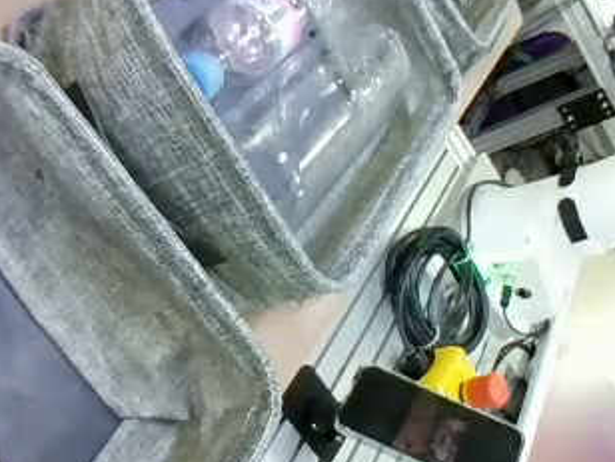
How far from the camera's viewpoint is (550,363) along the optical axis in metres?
0.924

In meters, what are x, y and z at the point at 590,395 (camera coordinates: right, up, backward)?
(0.389, -0.223, -0.929)

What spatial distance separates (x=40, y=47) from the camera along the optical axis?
1.222 feet

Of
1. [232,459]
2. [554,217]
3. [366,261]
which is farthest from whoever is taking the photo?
[554,217]

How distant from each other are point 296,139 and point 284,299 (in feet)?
0.338

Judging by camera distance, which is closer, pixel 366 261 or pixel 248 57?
pixel 366 261

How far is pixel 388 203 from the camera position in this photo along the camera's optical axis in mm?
460

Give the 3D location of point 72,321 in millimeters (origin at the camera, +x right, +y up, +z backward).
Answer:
(-121, -44, -357)

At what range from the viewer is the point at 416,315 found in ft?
2.625

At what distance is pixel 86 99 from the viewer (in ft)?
1.153

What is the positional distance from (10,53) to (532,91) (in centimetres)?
228.2

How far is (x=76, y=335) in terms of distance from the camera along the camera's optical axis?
357 millimetres

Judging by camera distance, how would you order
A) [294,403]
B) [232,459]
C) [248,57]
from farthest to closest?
[294,403] → [248,57] → [232,459]

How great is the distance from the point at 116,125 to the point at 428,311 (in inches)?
21.26

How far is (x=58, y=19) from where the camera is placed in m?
0.358

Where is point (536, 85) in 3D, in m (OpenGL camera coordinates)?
(0.774, 0.509, -2.365)

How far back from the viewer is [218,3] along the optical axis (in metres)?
0.506

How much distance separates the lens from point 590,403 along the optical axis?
92.1 cm

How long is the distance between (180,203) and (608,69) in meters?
1.658

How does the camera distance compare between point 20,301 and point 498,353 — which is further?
point 498,353

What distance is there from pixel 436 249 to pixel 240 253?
0.497 meters

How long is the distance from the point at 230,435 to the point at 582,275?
33.71 inches

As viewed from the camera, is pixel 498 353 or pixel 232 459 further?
pixel 498 353
